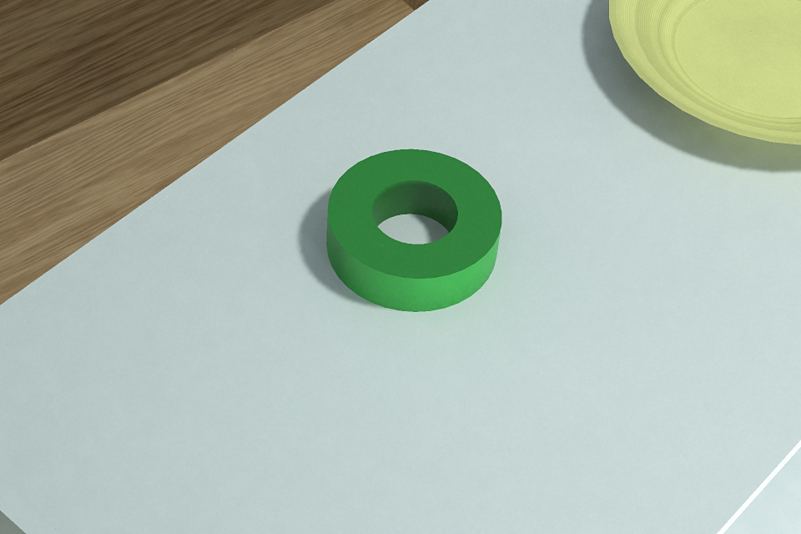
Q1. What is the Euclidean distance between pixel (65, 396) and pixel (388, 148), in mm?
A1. 169

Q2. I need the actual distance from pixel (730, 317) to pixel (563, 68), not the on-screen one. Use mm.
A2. 142

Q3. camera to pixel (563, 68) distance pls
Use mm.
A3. 697

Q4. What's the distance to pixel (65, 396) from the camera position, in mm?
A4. 574

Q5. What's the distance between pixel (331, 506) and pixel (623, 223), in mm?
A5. 172

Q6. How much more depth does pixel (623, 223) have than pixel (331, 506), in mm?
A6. 90

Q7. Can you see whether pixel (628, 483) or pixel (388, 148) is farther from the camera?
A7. pixel (388, 148)

